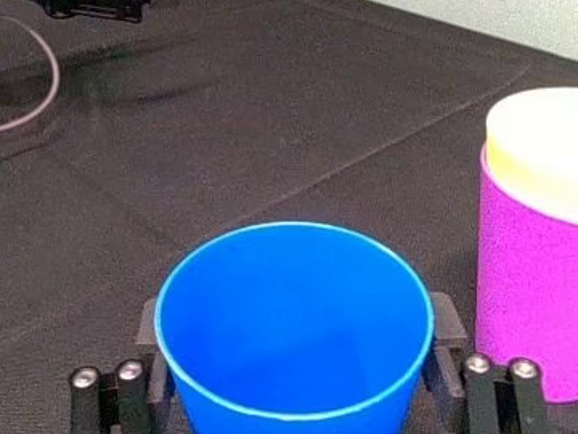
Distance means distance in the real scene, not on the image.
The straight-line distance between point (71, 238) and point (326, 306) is 16.5 cm.
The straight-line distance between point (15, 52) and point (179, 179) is 25.7 cm.
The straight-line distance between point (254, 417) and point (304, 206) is 20.0 cm.
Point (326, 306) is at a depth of 18.5 cm.
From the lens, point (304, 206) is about 32.2 cm away.
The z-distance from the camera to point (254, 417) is 12.8 cm.
